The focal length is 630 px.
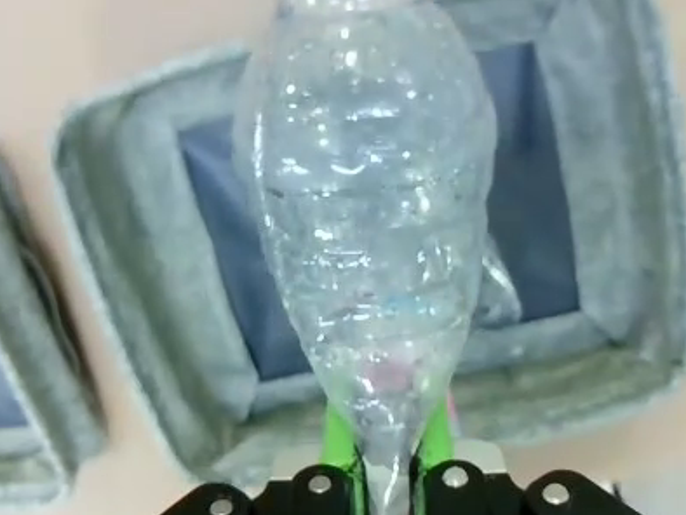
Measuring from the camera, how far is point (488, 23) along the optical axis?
31.2cm

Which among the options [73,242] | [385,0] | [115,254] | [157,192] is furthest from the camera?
[157,192]

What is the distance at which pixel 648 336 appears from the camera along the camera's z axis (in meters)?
0.332

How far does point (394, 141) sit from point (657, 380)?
0.273 m

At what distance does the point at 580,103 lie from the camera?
0.323 metres

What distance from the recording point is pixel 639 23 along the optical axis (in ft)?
0.814

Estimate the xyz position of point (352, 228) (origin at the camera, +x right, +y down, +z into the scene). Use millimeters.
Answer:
(2, -5, 106)

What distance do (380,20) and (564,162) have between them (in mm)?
266

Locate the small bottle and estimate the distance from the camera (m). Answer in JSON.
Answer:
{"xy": [366, 200], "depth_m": 0.104}

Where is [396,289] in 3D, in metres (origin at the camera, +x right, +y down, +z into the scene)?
(0.009, 0.005, 0.108)

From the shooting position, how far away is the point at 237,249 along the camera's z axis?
36.5 cm

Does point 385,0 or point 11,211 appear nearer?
point 385,0

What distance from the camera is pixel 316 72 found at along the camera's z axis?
0.101 metres

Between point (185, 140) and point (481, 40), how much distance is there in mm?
170

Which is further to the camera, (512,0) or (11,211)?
(11,211)

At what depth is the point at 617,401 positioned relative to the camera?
12.04 inches

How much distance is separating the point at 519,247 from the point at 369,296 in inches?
10.43

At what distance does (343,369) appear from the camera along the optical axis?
11.4cm
